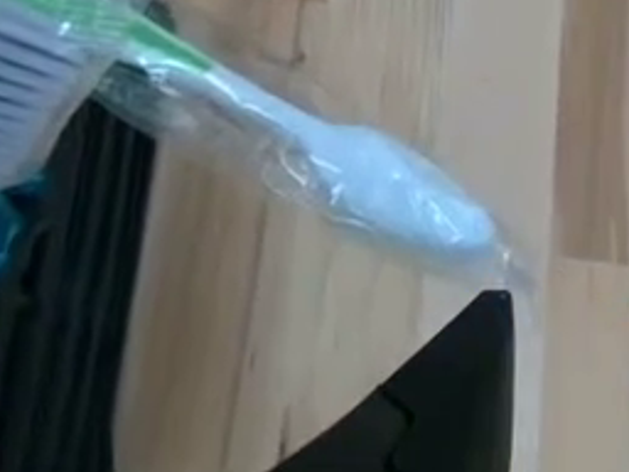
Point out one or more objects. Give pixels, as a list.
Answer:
- green-handled brush (180,62)

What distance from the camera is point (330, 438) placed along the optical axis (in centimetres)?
6.8

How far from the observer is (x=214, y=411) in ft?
0.858

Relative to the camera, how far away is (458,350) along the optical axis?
3.28 inches

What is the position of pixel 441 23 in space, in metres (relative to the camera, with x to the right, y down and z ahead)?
(0.048, -0.081, 0.298)

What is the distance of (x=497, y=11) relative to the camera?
0.984 feet

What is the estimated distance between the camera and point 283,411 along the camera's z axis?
26.1cm

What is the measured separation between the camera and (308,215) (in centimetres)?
27.7

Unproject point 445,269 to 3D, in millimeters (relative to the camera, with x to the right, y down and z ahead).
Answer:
(45, 12, 273)

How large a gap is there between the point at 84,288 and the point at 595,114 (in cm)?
18.5

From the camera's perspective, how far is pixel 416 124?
0.944 feet

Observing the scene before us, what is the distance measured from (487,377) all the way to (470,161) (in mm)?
214

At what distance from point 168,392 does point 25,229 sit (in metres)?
0.069

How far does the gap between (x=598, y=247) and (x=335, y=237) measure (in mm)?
94

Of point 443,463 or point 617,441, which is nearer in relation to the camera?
point 443,463

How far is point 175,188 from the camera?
280mm

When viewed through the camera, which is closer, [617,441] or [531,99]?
[617,441]

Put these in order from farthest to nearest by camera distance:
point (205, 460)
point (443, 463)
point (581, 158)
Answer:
point (581, 158) → point (205, 460) → point (443, 463)
